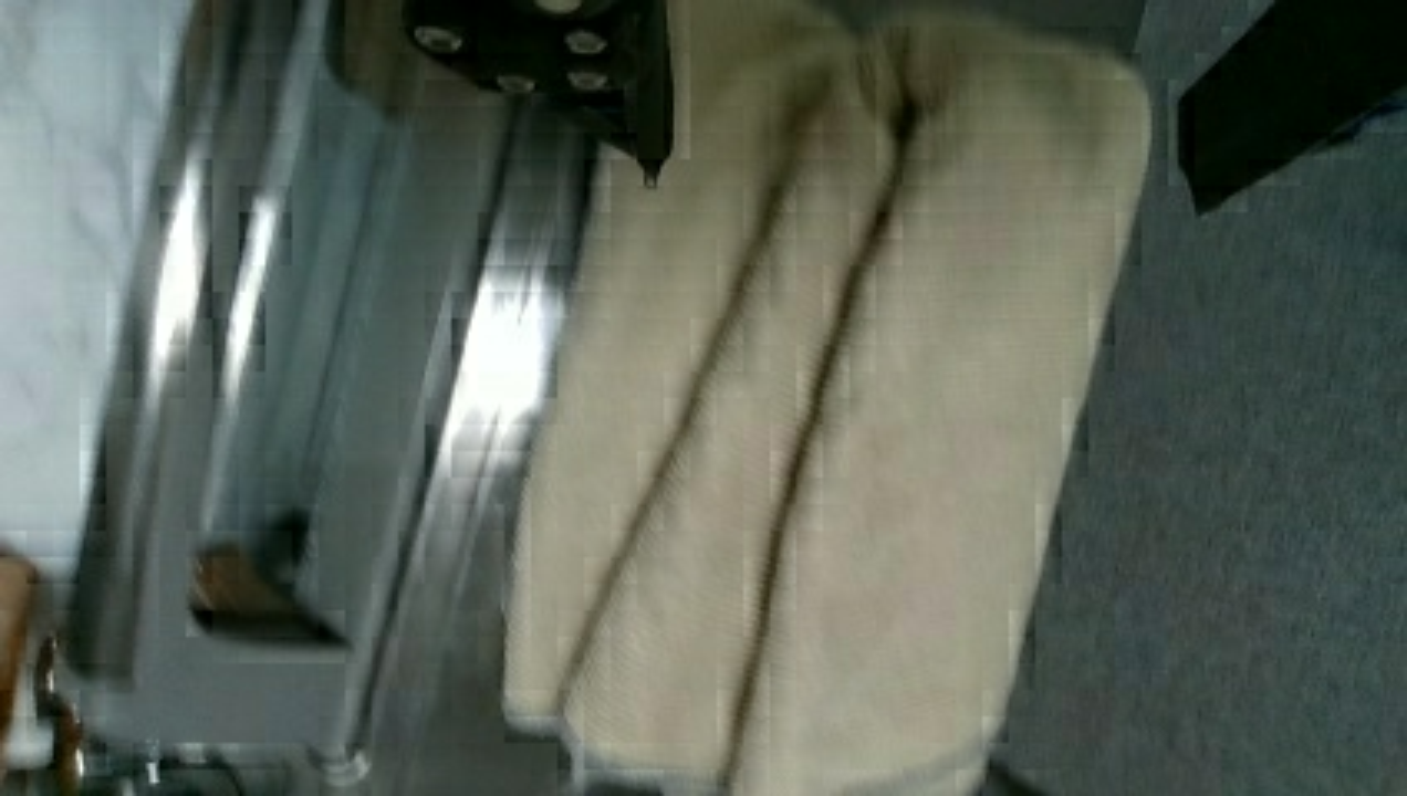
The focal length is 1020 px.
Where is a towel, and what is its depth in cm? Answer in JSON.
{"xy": [841, 296], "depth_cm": 20.8}
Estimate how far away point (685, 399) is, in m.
0.224
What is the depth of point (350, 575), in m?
0.236
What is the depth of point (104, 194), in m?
0.361
